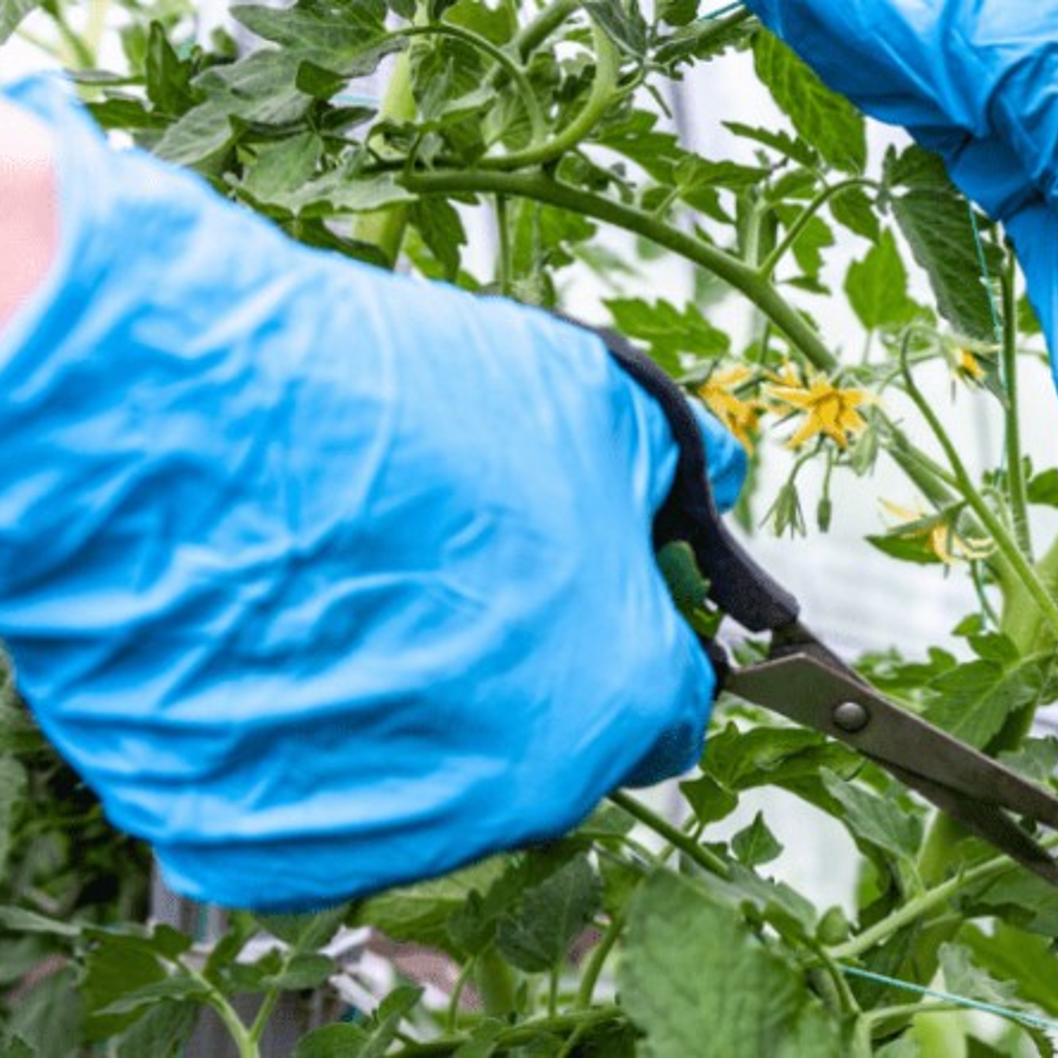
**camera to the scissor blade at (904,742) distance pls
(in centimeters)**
About 57.5 cm from the camera.

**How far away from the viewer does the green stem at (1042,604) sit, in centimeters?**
Depth: 56.1 cm.

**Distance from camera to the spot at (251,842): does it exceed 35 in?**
no

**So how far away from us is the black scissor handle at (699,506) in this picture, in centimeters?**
Estimated at 60.0 cm.

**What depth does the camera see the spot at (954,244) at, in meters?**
0.662 m, roughly.

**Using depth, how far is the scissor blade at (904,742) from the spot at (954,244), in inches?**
About 5.6 in apart.

